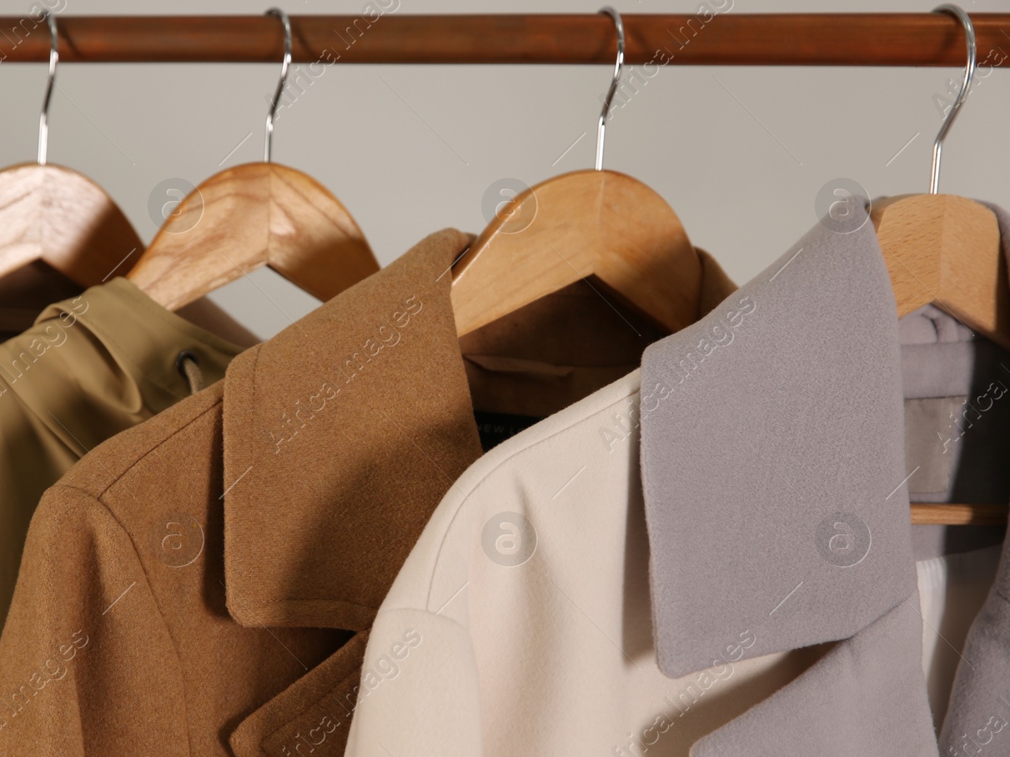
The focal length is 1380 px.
(1) So how long's the metal hanger hook at pixel (962, 87)?
Solution: Roughly 90 millimetres
(2) How far does the metal hanger hook at pixel (962, 87) lie from the point of view of this shot?
Solution: Roughly 678 millimetres
